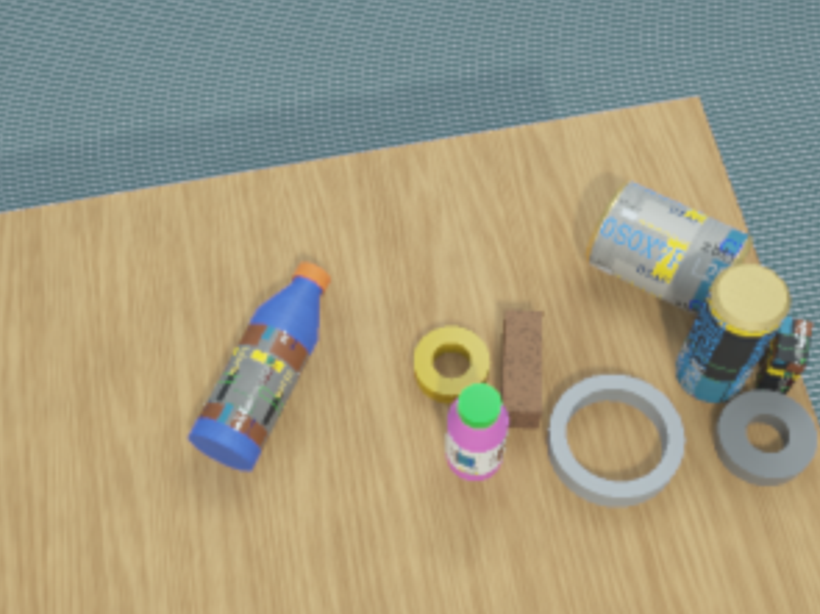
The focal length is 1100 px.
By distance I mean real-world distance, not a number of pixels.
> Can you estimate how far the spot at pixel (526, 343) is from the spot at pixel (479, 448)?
11.5 cm.
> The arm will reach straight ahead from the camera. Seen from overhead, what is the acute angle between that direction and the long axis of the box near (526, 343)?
5 deg.
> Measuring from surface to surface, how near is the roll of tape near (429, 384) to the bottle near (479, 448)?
2.3 cm.
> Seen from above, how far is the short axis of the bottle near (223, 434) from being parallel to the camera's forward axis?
67 deg.
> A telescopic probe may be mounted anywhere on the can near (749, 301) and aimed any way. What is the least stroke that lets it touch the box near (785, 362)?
0.9 cm.
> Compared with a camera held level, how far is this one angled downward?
62 deg.
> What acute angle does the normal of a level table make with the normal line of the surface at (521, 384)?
0 deg.
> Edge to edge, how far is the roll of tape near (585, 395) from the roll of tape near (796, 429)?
2.7 cm.
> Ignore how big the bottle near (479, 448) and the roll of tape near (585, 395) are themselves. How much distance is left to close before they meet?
3.5 cm.
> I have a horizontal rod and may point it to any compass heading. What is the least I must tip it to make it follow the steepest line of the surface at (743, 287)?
0 deg.
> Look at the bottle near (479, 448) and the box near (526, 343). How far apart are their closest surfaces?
0.9 cm.
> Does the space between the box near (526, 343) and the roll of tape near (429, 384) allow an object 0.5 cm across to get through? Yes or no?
Yes.
